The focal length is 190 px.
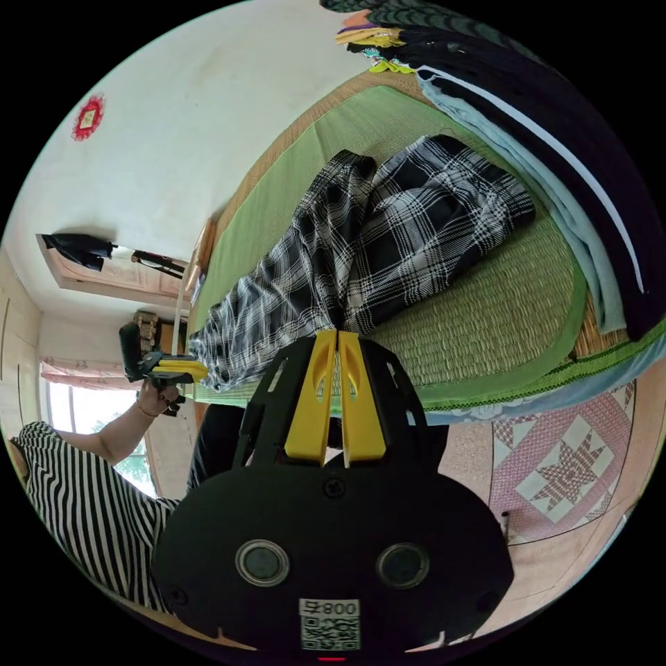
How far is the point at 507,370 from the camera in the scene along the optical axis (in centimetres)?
10.5

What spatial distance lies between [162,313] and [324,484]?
9.927ft

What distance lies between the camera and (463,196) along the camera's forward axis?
0.399 feet

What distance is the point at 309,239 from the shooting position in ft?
0.804

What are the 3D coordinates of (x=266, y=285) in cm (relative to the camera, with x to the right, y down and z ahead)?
(-12.9, -10.0, 34.0)

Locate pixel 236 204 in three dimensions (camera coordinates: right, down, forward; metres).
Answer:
(-0.431, -0.587, 0.666)

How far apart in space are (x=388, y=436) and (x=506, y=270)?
0.147 meters

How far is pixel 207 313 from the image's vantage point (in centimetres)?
70.5

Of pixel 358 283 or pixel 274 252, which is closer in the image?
pixel 358 283

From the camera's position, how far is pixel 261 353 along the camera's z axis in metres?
0.317

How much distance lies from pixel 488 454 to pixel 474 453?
5.2 cm

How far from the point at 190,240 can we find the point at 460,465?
1902mm

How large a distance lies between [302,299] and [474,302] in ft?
0.668

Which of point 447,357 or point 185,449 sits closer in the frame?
point 447,357

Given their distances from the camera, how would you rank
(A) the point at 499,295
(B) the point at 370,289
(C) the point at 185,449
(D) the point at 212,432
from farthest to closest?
(C) the point at 185,449 → (D) the point at 212,432 → (B) the point at 370,289 → (A) the point at 499,295

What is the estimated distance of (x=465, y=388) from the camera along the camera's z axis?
126 mm

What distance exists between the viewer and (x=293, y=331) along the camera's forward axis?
0.861ft

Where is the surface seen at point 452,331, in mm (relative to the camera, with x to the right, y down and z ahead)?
(91, -6, 137)

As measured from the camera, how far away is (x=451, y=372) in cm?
13.4

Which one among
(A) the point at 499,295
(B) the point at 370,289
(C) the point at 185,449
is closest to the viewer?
(A) the point at 499,295

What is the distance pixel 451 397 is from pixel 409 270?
11.1 cm

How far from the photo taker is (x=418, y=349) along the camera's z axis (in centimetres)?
15.5
